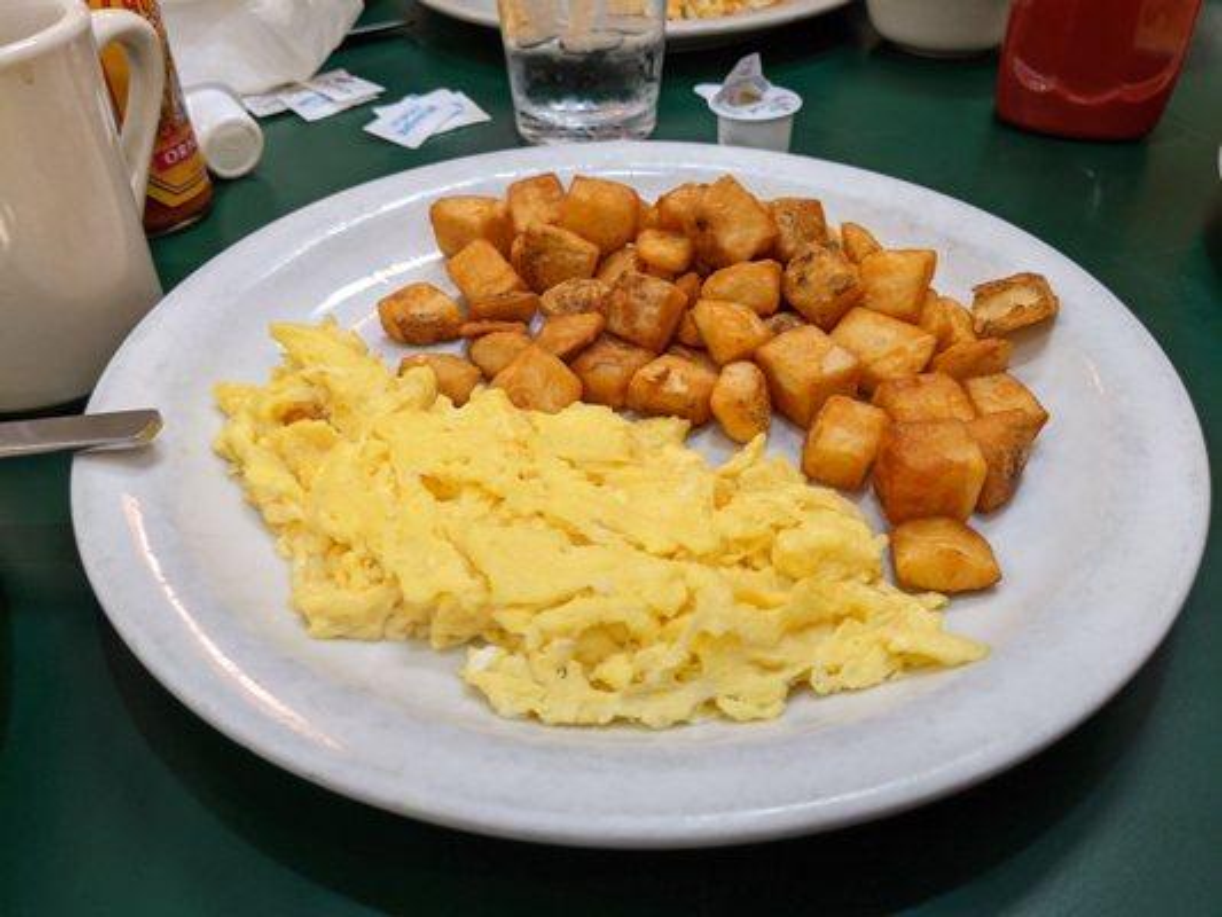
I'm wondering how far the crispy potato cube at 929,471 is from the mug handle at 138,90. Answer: 26.8cm
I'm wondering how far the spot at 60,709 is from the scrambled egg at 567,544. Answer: 13.1cm
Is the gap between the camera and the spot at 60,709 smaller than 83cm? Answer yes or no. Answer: yes
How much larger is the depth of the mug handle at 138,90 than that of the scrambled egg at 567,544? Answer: 9.8cm
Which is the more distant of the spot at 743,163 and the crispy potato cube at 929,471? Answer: the spot at 743,163
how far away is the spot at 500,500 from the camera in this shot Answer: 43.1cm
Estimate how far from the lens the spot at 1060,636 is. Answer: 38.2cm
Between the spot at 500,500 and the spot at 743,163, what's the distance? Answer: 18.6cm
